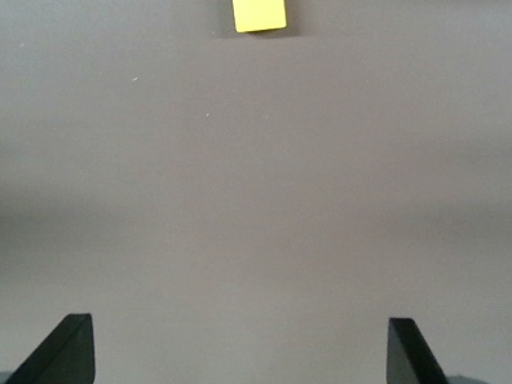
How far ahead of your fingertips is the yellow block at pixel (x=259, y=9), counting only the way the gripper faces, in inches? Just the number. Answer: 13.7
